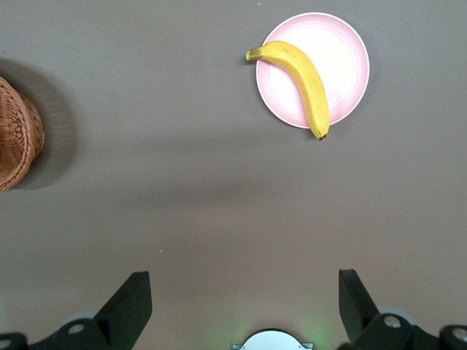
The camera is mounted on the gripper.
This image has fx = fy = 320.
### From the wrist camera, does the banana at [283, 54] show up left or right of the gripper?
Right

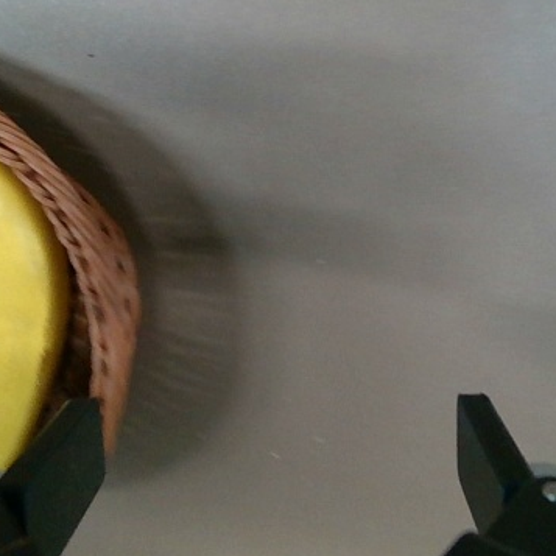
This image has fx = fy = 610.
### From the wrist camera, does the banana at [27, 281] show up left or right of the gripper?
Left

